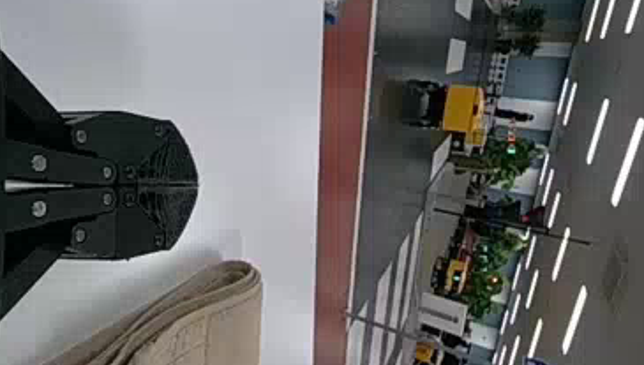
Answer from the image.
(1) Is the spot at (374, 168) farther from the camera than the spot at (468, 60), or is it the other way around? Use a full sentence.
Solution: Of the spot at (374, 168) and the spot at (468, 60), the more distant from the viewpoint is the spot at (468, 60).
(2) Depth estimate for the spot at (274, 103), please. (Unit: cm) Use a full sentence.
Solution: From where the picture was taken, the spot at (274, 103) is about 41cm away.
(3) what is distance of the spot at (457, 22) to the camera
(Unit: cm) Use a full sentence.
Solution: The camera is separated from the spot at (457, 22) by 631cm.
